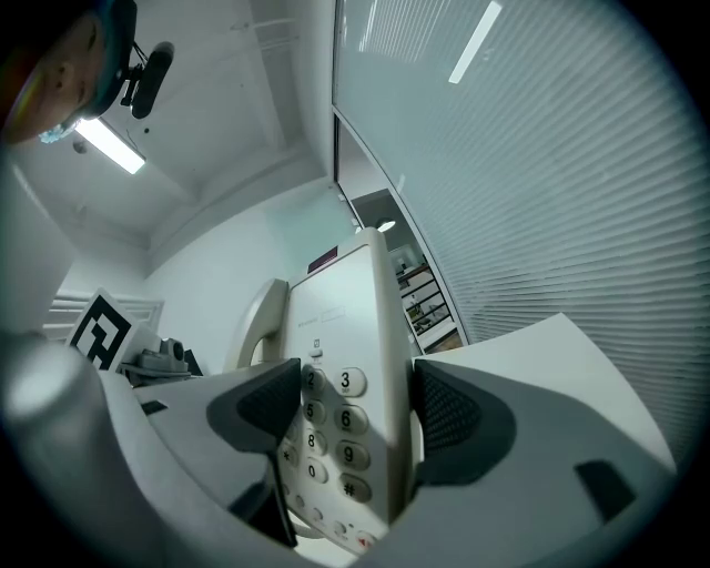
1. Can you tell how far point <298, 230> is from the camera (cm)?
157.2cm
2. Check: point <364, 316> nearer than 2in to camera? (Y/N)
N
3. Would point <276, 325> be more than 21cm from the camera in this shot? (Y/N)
N
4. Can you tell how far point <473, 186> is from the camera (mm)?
421mm
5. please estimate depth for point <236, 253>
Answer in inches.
58.5in
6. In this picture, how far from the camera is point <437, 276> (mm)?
807mm
